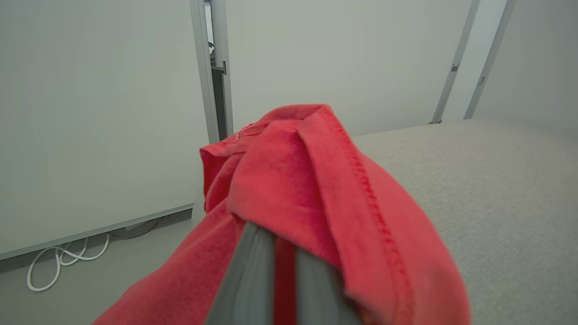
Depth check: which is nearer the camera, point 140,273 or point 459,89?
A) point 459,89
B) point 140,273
B
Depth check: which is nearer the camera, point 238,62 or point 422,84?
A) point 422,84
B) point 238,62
B
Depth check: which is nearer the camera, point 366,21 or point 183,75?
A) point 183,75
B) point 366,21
A
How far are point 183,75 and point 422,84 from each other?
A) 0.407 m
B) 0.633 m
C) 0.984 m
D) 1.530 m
C
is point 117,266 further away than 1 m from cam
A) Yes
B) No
B
